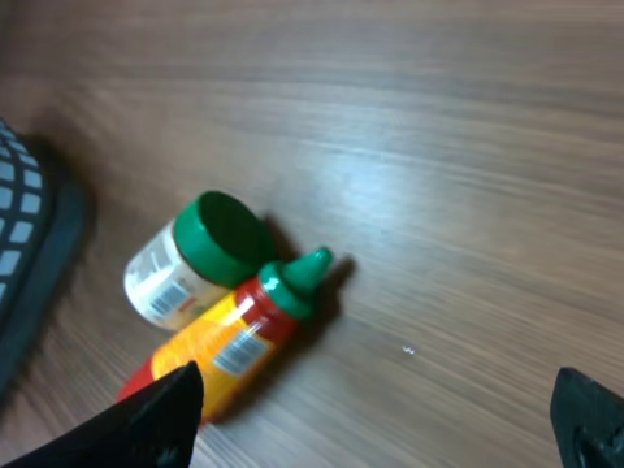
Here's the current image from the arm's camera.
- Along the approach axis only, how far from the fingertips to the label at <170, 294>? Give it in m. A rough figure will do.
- 0.16 m.
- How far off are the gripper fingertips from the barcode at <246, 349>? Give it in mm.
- 186 mm away.
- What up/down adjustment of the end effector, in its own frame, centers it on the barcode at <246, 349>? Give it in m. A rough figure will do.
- The gripper should go 0.10 m down.
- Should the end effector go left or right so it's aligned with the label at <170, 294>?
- That's left.
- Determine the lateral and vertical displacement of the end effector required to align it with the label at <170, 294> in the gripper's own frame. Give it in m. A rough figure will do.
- It's 0.13 m left and 0.08 m down.
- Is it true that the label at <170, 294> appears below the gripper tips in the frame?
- No.
